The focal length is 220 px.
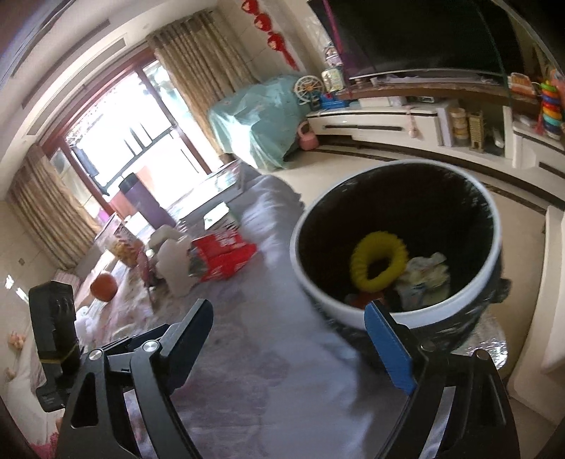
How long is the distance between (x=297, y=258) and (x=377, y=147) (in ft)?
4.30

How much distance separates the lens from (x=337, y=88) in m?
1.21

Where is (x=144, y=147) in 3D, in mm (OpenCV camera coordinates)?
(-2273, -1528, 2693)

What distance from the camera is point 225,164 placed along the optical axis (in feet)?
7.59

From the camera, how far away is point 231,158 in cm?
224.9

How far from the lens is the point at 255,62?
72.34 inches

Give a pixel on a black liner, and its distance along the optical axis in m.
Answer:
(465, 235), 0.164 m

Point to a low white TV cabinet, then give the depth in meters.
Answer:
(388, 124), 0.980 meters

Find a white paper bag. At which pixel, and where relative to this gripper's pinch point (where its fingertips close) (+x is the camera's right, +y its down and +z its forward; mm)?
(175, 268), offset (-145, -4, 124)

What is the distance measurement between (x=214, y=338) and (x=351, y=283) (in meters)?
0.17

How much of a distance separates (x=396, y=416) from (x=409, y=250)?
0.20 metres

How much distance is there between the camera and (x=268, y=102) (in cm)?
153.0

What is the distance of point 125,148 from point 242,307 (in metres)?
3.74

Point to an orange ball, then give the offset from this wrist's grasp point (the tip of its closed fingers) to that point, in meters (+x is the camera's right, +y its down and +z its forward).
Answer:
(103,287), offset (-0.495, 0.081, 0.294)

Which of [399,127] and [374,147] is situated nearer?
[399,127]

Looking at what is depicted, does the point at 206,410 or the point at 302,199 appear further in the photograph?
the point at 302,199

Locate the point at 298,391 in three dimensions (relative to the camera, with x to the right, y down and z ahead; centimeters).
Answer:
(0.8, 10.7, 13.1)

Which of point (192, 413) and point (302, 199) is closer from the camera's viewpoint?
point (192, 413)

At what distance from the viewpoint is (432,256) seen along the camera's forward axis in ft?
0.68

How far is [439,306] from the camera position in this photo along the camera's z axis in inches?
3.98

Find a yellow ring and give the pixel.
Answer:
(379, 260)

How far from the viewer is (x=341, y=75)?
43.94 inches

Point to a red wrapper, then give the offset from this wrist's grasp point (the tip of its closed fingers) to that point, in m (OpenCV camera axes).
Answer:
(224, 252), offset (-0.069, -0.026, 0.101)
